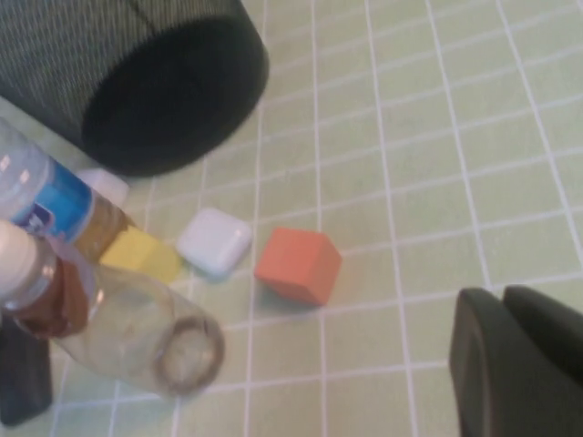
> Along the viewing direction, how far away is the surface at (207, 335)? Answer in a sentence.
Relative to the camera, the surface at (207, 335) sits at a depth of 32.5 centimeters.
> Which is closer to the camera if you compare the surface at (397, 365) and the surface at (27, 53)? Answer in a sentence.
Of the surface at (27, 53) and the surface at (397, 365), the one nearer the lens is the surface at (397, 365).
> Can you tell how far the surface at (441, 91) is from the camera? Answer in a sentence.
The surface at (441, 91) sits 36.7 centimeters from the camera.
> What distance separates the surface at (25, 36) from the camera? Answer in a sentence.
The depth of the surface at (25, 36) is 35.3 centimeters.
